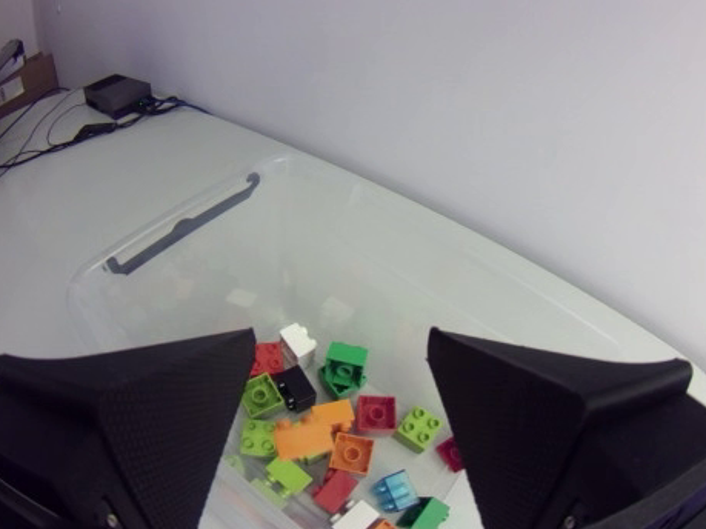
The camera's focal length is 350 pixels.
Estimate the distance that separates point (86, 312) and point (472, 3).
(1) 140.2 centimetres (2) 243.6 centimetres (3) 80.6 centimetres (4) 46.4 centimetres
4
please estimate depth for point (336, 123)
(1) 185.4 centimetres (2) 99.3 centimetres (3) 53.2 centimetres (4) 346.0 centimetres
3
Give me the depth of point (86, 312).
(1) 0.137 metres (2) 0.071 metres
1
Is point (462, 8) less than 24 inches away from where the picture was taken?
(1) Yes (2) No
1
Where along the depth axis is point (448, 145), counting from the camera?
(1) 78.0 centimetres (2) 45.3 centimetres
2
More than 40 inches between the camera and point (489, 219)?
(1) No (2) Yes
1
